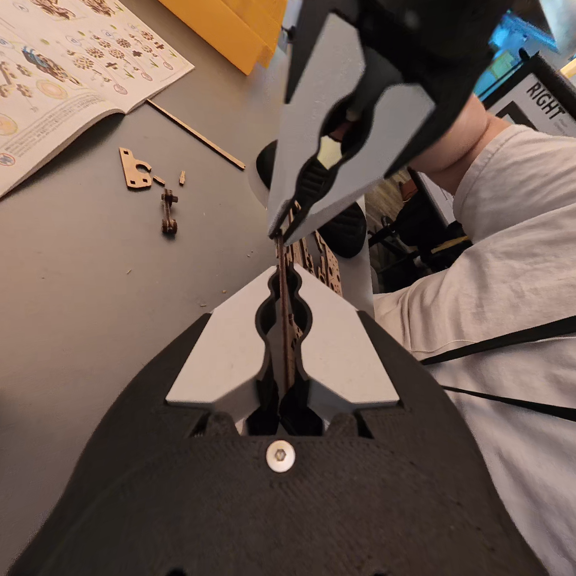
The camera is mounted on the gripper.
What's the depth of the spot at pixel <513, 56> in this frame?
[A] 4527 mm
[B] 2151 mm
A
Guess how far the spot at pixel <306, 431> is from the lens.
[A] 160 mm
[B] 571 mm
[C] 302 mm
A
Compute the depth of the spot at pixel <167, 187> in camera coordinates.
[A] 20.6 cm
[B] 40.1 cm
A
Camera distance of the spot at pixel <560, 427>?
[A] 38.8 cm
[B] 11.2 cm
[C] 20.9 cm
C
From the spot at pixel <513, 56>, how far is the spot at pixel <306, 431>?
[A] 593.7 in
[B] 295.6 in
B
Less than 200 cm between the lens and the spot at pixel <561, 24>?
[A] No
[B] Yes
A
